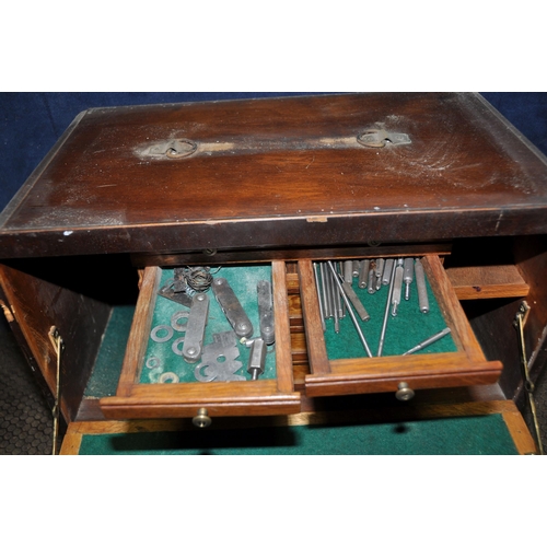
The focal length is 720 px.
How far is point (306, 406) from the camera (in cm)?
79.7
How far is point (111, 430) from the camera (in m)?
0.780
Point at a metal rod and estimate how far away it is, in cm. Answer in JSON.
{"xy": [528, 383], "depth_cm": 71.7}
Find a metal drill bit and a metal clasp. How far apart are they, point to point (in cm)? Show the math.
Metal drill bit: at (386, 312), depth ≈ 67.2 cm
Metal clasp: at (173, 149), depth ≈ 72.1 cm
Gap across the image ≈ 25.9 cm
Depth gap = 72.1 - 67.2 = 4.9 cm
Distance = sqrt(gap across the image^2 + depth gap^2) = sqrt(25.9^2 + 4.9^2) = 26.4 cm
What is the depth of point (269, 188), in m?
0.653
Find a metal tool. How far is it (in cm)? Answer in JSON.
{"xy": [350, 310], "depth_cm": 67.8}
